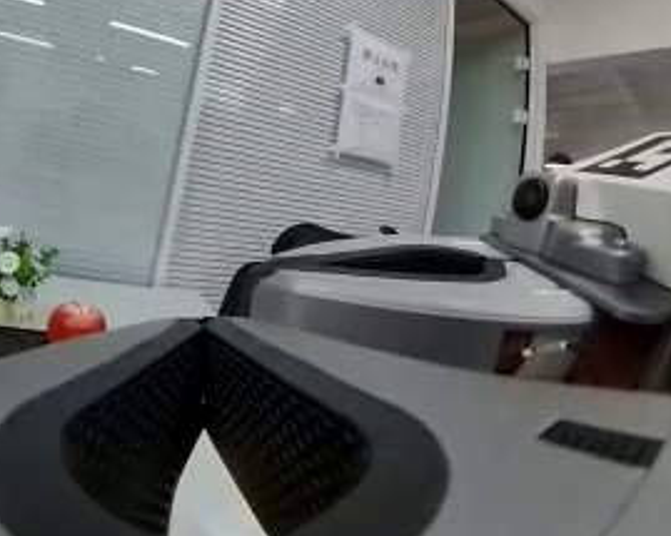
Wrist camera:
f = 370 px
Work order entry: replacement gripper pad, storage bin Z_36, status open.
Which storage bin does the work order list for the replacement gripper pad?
Storage bin Z_36
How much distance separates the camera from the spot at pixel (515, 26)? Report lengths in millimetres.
2095 millimeters
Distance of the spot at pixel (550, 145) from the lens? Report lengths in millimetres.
3192 millimeters
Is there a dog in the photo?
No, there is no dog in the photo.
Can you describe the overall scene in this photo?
The photo shows an indoor space that looks like an office, with glass partitions and closed blinds in the background. Dark gripper fingers fill the front of the view, with grey and black equipment behind them. A red apple and some white flowers sit on the left.
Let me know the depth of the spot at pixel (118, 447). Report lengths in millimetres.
74 millimeters
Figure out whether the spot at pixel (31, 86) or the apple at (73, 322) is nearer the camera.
the apple at (73, 322)
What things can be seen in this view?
In view are a gripper, grey and black equipment, a red apple, white flowers with green leaves, window blinds, posted paper signs and a door opening.
